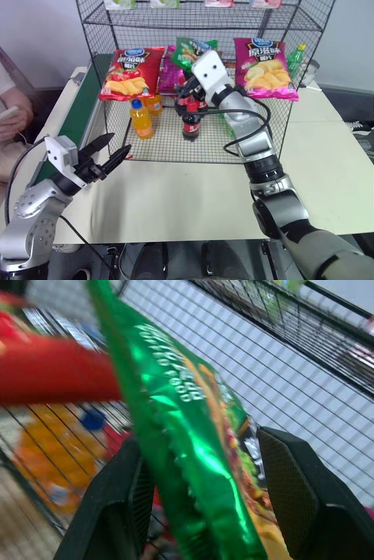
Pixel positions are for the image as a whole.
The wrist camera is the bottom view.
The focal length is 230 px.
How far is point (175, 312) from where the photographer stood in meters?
0.715

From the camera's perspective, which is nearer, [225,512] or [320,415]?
[225,512]

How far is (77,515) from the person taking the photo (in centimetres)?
6.0

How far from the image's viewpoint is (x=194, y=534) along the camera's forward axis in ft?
0.209

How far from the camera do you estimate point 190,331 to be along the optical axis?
70.7 centimetres

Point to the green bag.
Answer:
(193, 455)

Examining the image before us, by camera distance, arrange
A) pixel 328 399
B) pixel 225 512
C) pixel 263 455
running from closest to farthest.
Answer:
1. pixel 225 512
2. pixel 263 455
3. pixel 328 399

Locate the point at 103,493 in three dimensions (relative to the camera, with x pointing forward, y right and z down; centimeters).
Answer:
(6.2, -2.2, 2.0)

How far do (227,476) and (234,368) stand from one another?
63.6 centimetres

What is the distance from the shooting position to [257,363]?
638 mm

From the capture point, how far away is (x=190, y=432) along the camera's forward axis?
0.066m

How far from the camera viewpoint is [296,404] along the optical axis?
607mm

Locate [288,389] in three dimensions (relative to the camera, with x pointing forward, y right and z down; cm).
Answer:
(61.2, 27.6, -7.6)

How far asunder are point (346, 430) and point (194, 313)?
0.525m

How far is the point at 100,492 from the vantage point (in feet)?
0.205

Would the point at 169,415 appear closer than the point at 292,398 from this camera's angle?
Yes

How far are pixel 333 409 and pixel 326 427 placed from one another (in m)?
0.049

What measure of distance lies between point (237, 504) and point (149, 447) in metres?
0.030
